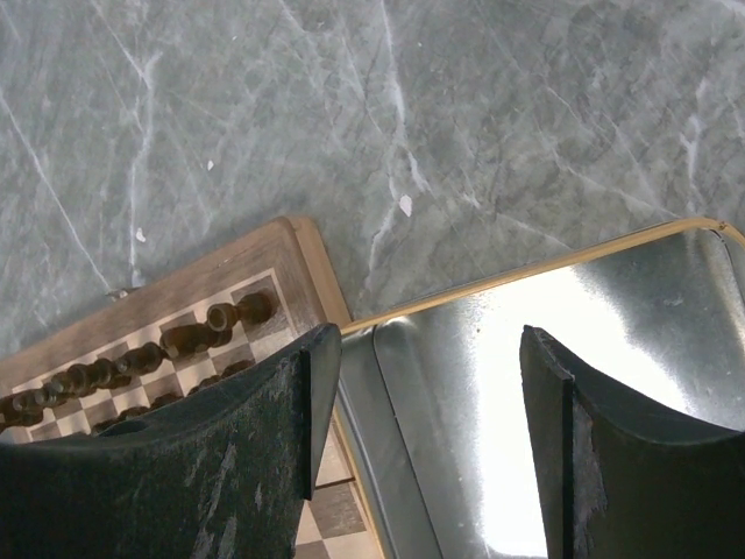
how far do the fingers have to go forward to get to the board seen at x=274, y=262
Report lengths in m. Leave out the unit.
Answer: 0.098
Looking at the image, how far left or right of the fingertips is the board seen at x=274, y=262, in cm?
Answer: left 8.9
